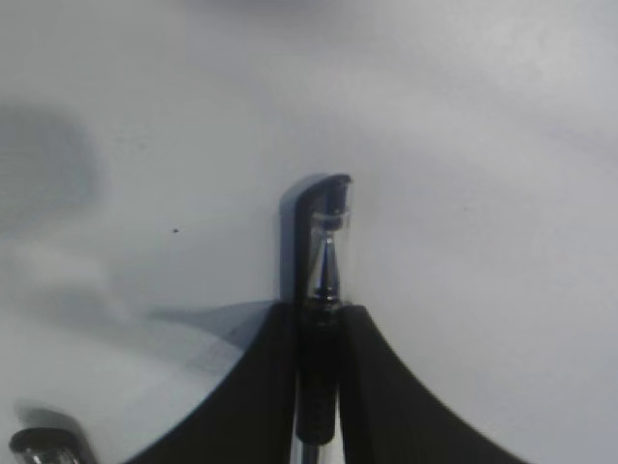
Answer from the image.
So how far away from us is the pen at <325, 253> in this picture?
A) 21.8 centimetres
B) 10.8 centimetres
B)
How far away does the spot at pixel <162, 89> sit from the point where this was shot?
A) 10.0 centimetres
B) 15.3 centimetres
A)
What's the camera's distance to the spot at pixel <478, 280>?
A) 11.9 centimetres
B) 6.2 centimetres
A)
What distance is the spot at pixel <343, 54> from the camera at?
A) 10.1 centimetres
B) 5.5 centimetres
A)
What is the depth value of the spot at pixel <407, 263>?
A) 6.7 centimetres
B) 11.6 centimetres
B)
